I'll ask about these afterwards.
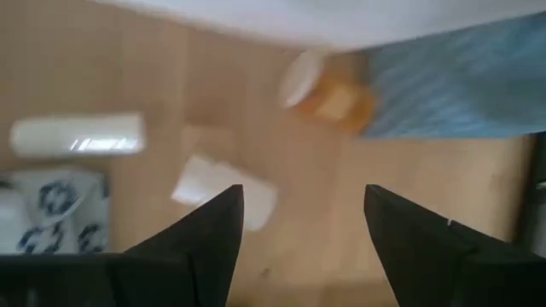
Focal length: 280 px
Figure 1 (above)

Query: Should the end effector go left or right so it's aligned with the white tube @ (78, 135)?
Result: left
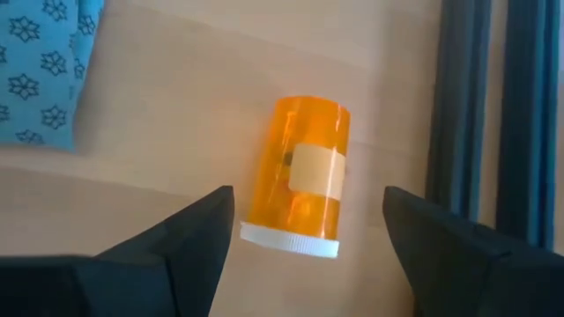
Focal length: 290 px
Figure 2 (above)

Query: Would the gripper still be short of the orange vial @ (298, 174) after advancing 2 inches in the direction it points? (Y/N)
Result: N
